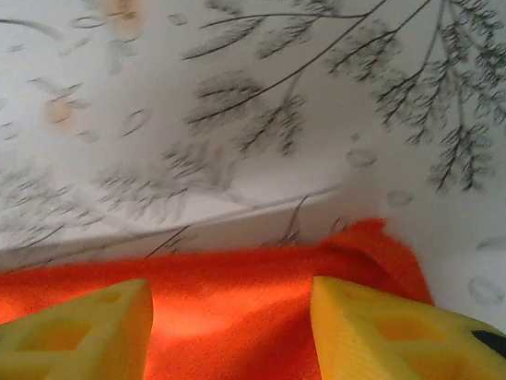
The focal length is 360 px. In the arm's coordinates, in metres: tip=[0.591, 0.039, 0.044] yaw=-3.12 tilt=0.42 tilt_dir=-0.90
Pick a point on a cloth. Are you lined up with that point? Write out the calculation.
Cloth: pixel (231, 319)
Spot straight below the gripper: (243, 273)
Error right in the image ≈ -0.004 m
Error up in the image ≈ -0.016 m
Image right, in the arm's axes = (cos(yaw), sin(yaw)) = (cos(-3.12), sin(-3.12)) = (-1.000, -0.022)
Image up, in the arm's axes = (-sin(yaw), cos(yaw)) = (0.022, -1.000)
Move = error right * image right + error up * image up = -0.004 * (-1.000, -0.022) + (-0.016) * (0.022, -1.000) = (0.004, 0.016) m
Goal = tip + move = (0.591, 0.039) + (0.004, 0.016) = (0.595, 0.055) m
Length of the move = sqrt(0.004^2 + 0.016^2) = 0.016 m
Lined up (within 0.02 m)? 0.016 < 0.02, so yes
